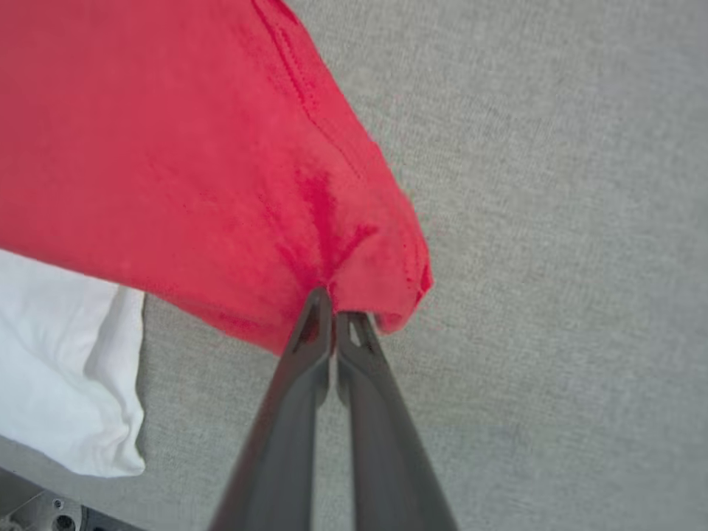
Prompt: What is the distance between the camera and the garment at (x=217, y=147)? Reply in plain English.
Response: The picture puts the garment at (x=217, y=147) at a depth of 0.147 m.

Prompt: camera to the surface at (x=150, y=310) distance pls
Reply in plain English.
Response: The surface at (x=150, y=310) sits 0.155 m from the camera.

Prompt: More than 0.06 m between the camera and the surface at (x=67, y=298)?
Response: Yes

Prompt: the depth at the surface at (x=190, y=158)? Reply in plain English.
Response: Looking through the camera, the surface at (x=190, y=158) is about 0.147 m away.

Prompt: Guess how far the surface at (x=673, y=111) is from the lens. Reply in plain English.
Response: The surface at (x=673, y=111) appears at a camera distance of 0.165 m.

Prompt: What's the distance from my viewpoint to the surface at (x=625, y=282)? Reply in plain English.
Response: Seen from the camera, the surface at (x=625, y=282) lies at a depth of 0.165 m.

